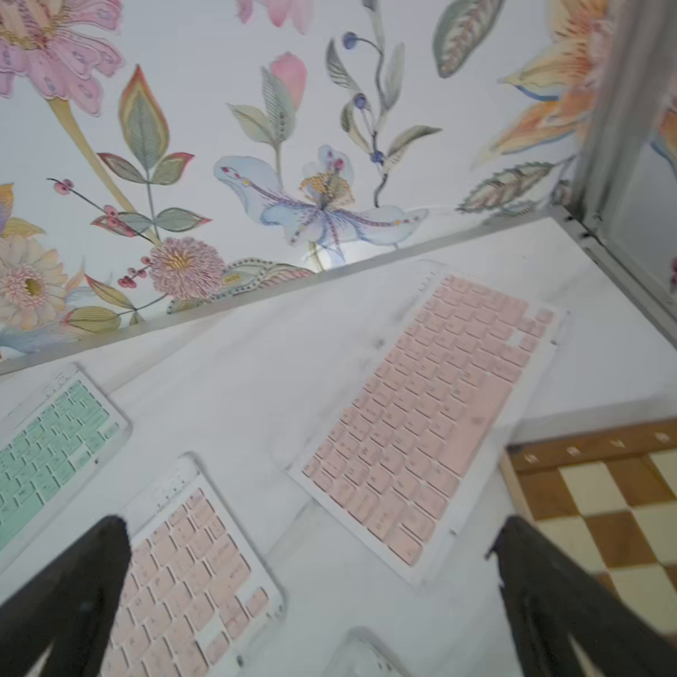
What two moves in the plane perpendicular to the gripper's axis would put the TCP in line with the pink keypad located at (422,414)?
The in-plane displacement from the gripper axis to the pink keypad located at (422,414) amounts to 89 mm to the right and 110 mm down.

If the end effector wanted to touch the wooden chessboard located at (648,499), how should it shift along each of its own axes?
You'd move 193 mm to the right, 92 mm down and 92 mm forward.

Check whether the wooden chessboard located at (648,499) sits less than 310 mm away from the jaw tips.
yes

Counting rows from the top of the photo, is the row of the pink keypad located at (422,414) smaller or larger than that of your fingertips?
The row number is smaller for the pink keypad located at (422,414).

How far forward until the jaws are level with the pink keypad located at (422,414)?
About 186 mm along the axis.

